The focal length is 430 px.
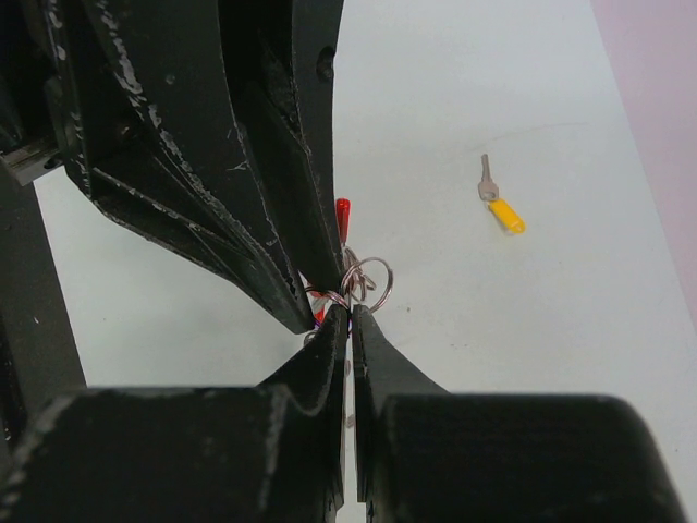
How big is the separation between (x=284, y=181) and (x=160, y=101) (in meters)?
0.052

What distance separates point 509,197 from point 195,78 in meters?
0.428

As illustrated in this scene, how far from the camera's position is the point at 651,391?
515 mm

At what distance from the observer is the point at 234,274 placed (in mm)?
139

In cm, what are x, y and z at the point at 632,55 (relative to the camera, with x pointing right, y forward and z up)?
(37.5, 56.6, 28.1)

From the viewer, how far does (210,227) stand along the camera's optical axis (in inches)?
4.86

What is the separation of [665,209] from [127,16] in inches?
27.21

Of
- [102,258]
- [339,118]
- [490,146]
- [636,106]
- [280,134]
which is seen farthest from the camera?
[636,106]

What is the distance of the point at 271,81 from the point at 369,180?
0.913 ft

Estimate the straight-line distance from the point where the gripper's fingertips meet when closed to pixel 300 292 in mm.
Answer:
21

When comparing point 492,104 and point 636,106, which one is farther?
point 636,106

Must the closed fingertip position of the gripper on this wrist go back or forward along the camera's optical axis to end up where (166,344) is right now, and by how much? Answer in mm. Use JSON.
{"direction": "forward", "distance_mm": 139}

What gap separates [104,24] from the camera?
0.213 feet

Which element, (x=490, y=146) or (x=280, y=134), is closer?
(x=280, y=134)

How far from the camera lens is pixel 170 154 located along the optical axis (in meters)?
0.090

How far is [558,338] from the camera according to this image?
0.458 meters

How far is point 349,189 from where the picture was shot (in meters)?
0.371

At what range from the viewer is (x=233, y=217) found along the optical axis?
108 millimetres

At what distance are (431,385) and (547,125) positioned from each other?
51.5cm

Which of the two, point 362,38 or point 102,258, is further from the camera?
point 362,38

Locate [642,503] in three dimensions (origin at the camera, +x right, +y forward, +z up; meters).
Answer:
(0.020, 0.029, -0.017)

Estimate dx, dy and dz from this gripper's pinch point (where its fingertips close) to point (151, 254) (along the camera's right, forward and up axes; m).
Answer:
(-0.138, 0.143, 0.024)

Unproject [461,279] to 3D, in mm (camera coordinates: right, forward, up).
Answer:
(104, 411, -15)

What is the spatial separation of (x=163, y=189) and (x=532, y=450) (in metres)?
0.116

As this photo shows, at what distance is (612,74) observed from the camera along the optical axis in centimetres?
58.9

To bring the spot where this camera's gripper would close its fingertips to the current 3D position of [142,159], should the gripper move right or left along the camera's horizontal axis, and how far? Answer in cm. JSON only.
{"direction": "left", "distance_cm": 5.8}

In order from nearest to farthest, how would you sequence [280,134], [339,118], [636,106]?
1. [280,134]
2. [339,118]
3. [636,106]
